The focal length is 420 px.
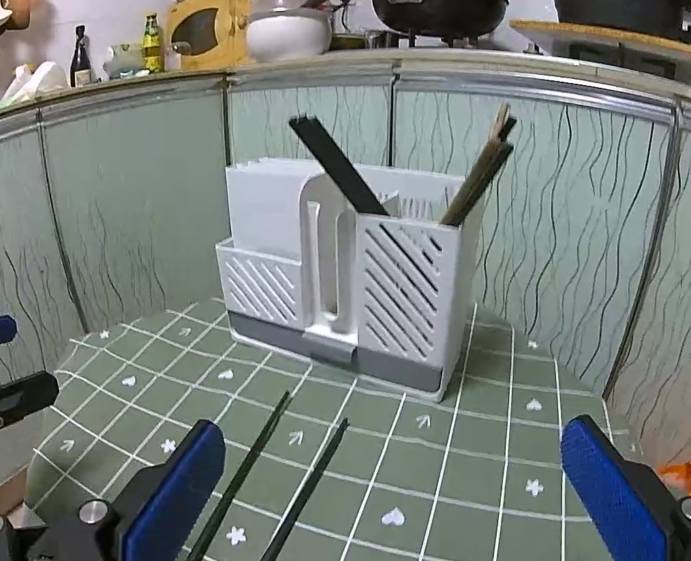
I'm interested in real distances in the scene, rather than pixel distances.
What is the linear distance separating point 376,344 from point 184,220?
0.72m

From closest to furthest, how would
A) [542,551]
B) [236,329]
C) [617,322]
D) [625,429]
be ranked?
[542,551] < [625,429] < [236,329] < [617,322]

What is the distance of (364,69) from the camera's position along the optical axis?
66.8 centimetres

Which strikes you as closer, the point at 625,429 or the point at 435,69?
the point at 625,429

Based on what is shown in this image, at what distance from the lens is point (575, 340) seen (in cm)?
60.4

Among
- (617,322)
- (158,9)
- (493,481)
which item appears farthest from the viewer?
(158,9)

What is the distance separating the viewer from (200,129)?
880 millimetres

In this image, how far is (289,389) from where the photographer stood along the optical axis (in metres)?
0.38

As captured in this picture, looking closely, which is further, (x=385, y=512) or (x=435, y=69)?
(x=435, y=69)

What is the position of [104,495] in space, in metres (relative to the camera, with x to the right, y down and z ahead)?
(-0.196, 0.163, 0.259)

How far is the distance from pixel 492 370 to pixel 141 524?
0.38 m

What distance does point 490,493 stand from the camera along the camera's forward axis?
0.26 metres

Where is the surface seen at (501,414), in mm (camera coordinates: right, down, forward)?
(137, 118, 339)

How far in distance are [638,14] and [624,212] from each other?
0.43m

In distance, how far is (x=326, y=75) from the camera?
2.356 ft

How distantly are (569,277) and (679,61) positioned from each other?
1.704 ft

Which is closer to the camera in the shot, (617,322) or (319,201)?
(319,201)

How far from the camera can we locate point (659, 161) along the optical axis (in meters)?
0.43

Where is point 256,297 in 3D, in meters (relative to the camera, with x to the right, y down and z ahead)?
(-0.088, 0.016, 0.407)

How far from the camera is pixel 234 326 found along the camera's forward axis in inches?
17.46

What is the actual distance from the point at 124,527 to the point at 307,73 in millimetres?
811

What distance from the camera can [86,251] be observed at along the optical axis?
0.73 metres

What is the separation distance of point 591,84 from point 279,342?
524 mm
